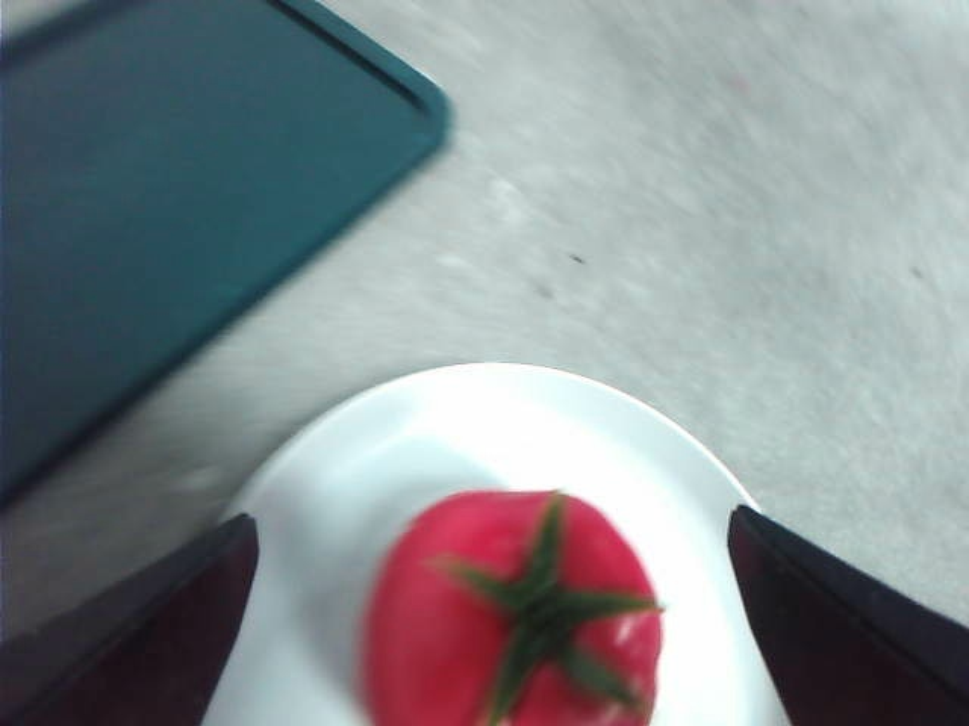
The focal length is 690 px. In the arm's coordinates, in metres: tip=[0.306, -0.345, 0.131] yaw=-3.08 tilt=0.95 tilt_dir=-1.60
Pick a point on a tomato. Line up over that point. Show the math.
Tomato: at (517, 620)
Where the gripper would land: (480, 590)
Gap right in the image ≈ 0.009 m
Gap up in the image ≈ -0.007 m
Image right, in the arm's axes = (cos(yaw), sin(yaw)) = (cos(-3.08), sin(-3.08)) = (-0.998, -0.062)
Image up, in the arm's axes = (-sin(yaw), cos(yaw)) = (0.062, -0.998)
Move = gap right × image right + gap up × image up = 0.009 × (-0.998, -0.062) + (-0.007) × (0.062, -0.998) = (-0.009, 0.006) m
Goal = tip + move = (0.306, -0.345) + (-0.009, 0.006) = (0.297, -0.339) m
Length of the move = √((-0.009)² + 0.006²) = 0.011 m
Lined up before the move (within 0.02 m)? 0.011 < 0.02, so yes
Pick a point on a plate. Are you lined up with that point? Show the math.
Plate: at (348, 468)
Where the gripper would land: (480, 590)
Gap right in the image ≈ -0.038 m
Gap up in the image ≈ 0.053 m
Image right, in the arm's axes = (cos(yaw), sin(yaw)) = (cos(-3.08), sin(-3.08)) = (-0.998, -0.062)
Image up, in the arm's axes = (-sin(yaw), cos(yaw)) = (0.062, -0.998)
Move = gap right × image right + gap up × image up = -0.038 × (-0.998, -0.062) + 0.053 × (0.062, -0.998) = (0.041, -0.051) m
Goal = tip + move = (0.306, -0.345) + (0.041, -0.051) = (0.347, -0.396) m
Length of the move = √(0.041² + (-0.051)²) = 0.065 m
Lined up (within 0.02 m)? 0.065 ≥ 0.02, so no
